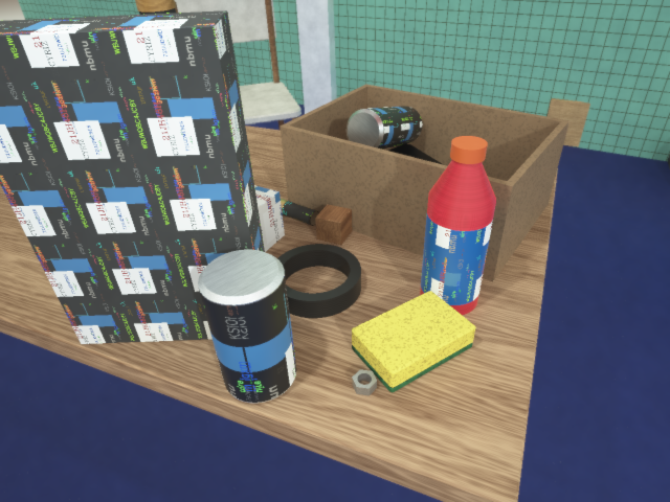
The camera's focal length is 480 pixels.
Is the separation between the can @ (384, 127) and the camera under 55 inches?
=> yes
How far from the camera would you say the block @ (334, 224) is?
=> 23.0 inches
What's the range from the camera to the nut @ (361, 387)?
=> 16.2 inches
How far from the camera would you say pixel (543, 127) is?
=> 23.8 inches
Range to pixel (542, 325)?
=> 59.9 inches
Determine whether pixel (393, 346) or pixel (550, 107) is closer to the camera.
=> pixel (393, 346)
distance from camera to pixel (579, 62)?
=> 92.8 inches
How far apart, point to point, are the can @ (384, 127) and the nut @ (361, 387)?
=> 12.6 inches
